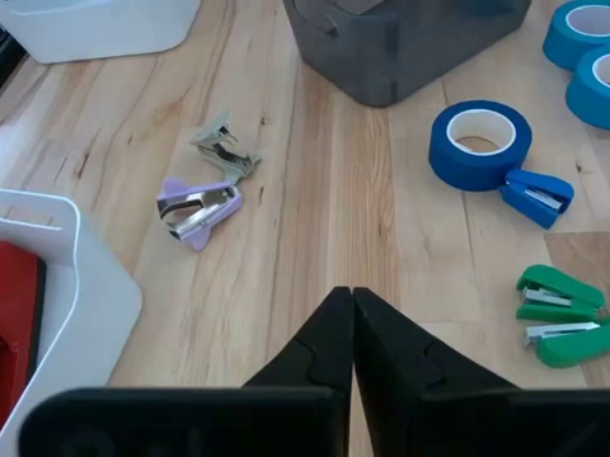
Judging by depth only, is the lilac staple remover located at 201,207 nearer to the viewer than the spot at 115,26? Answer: yes
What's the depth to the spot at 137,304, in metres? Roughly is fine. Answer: Maybe 0.26 m.
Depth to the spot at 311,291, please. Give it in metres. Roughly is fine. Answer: Around 0.25 m.
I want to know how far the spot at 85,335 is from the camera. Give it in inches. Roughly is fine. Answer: The depth is 8 in.
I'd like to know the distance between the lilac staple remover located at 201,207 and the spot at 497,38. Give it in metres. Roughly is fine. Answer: Close to 0.28 m.
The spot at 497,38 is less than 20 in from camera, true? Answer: yes
